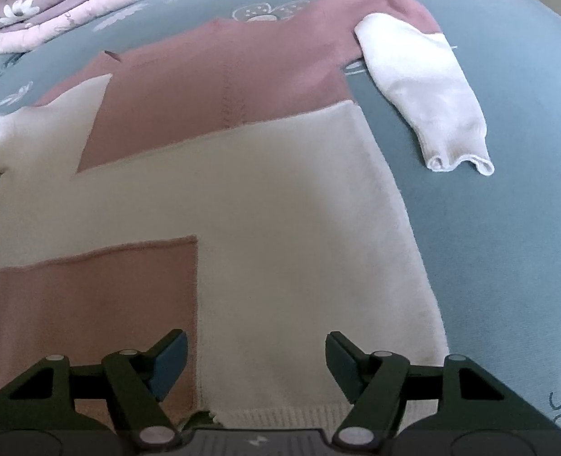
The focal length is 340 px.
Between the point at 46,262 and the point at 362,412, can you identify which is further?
the point at 46,262

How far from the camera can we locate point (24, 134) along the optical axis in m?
0.352

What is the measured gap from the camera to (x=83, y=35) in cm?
61.7

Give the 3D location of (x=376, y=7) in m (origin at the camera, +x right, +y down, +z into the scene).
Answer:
(0.108, -0.246, 0.306)

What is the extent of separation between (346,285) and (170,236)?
11.7cm

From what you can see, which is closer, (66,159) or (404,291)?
(404,291)

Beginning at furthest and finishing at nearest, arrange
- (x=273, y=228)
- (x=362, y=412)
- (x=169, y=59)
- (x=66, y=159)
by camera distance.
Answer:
(x=169, y=59), (x=66, y=159), (x=273, y=228), (x=362, y=412)

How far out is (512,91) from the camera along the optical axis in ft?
0.926

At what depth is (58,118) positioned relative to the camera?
352mm

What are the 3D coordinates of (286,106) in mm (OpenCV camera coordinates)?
(6, -103, 275)

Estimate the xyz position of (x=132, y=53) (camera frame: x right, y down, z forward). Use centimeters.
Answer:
(-21.2, -26.5, 41.9)

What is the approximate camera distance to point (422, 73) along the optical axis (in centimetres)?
26.7

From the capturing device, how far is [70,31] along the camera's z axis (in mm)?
685

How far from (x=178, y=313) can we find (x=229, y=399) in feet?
0.192

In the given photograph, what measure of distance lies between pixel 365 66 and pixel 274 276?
9.76 inches

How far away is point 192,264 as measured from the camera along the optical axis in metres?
0.201

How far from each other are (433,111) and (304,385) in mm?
229

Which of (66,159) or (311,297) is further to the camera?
(66,159)

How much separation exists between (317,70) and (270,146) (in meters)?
0.103

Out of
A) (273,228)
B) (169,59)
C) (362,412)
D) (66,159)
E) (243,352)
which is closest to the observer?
(362,412)

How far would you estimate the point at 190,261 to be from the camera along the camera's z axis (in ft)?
0.661

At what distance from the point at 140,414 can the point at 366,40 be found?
1.115 feet

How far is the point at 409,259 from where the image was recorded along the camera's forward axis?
0.623 feet
